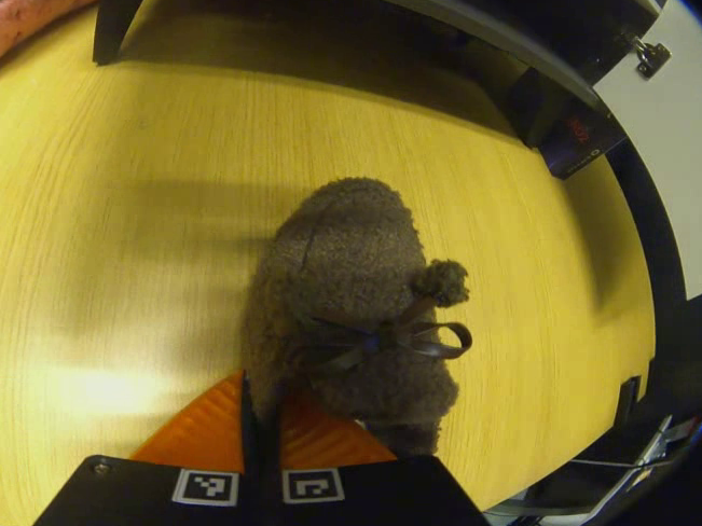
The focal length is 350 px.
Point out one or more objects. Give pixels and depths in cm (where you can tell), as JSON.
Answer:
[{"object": "wooden floor", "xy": [23, 253], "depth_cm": 11.8}, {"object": "rolled cushion", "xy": [0, 38]}, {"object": "fuzzy brown shoe", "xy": [348, 303]}]

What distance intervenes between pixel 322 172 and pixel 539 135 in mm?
270

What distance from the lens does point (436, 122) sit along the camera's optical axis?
27.3cm

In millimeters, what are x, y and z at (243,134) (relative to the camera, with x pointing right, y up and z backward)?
(-64, 91, -192)

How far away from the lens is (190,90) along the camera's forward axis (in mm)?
188

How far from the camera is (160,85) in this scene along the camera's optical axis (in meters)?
0.180

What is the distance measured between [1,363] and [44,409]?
36mm

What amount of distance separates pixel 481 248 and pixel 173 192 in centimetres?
20.7

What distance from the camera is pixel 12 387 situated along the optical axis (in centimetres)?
9.8

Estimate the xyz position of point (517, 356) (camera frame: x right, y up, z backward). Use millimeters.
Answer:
(123, -75, -221)

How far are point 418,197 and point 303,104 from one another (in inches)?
4.35

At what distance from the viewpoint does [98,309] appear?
13.2cm

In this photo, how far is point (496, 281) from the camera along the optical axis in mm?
234

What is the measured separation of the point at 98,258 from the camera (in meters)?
0.137

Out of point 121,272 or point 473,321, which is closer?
point 121,272

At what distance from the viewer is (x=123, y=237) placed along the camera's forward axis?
0.145 m

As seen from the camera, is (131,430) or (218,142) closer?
(131,430)
